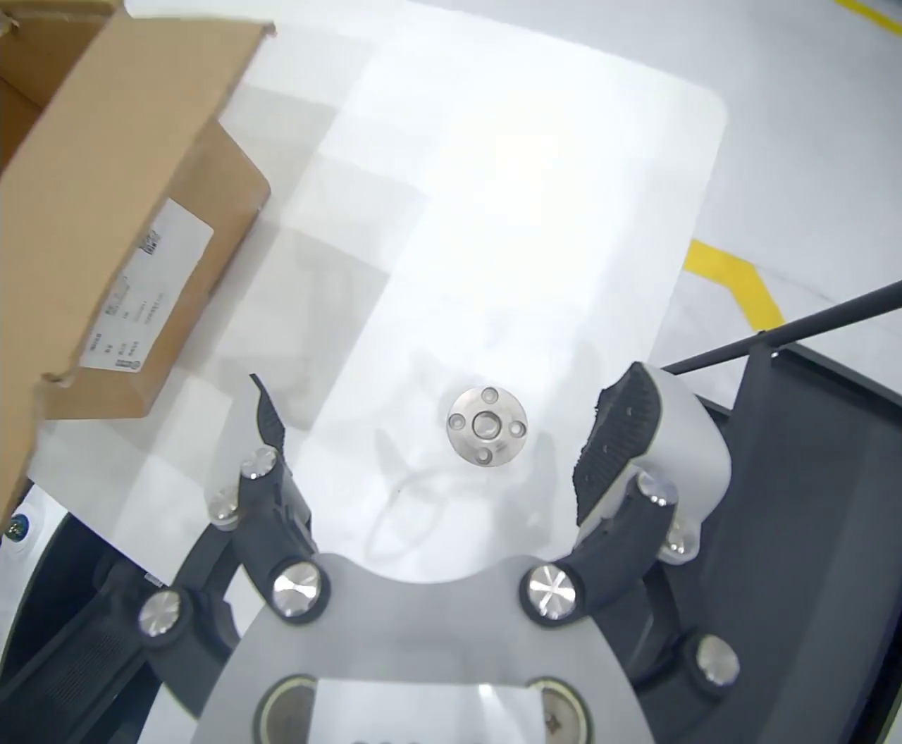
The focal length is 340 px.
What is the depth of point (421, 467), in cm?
25.9
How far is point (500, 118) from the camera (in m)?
0.29
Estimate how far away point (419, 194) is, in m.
0.29
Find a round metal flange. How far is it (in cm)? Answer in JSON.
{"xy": [487, 422], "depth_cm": 23.6}
